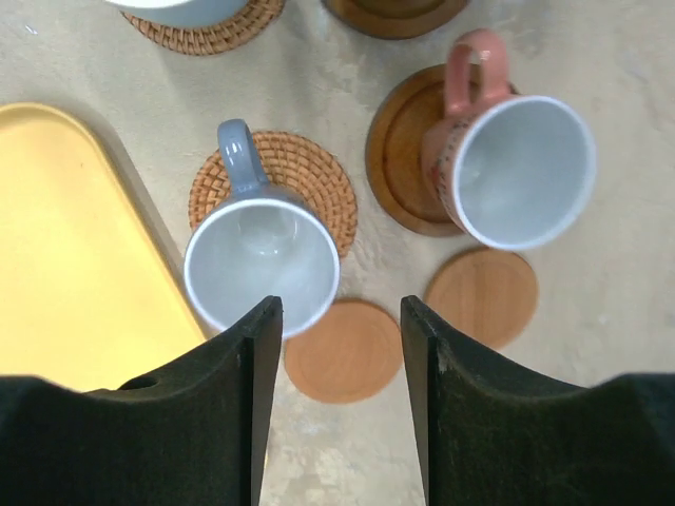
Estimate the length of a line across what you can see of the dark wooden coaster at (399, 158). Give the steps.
True size: about 9.4 cm
Opposite edges: (401, 82), (417, 232)
Size in pixels = sqrt((417 - 401)^2 + (232 - 82)^2) = 151 px
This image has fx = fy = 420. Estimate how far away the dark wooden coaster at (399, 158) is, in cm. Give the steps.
Distance from the camera = focal length * true size / size in pixels = 420 * 9.4 / 151 = 26.1 cm
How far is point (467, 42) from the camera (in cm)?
18.7
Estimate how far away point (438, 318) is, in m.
0.118
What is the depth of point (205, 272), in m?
0.193
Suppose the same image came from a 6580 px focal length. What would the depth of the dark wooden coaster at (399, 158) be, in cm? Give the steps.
Distance from the camera = focal length * true size / size in pixels = 6580 * 9.4 / 151 = 409.6 cm
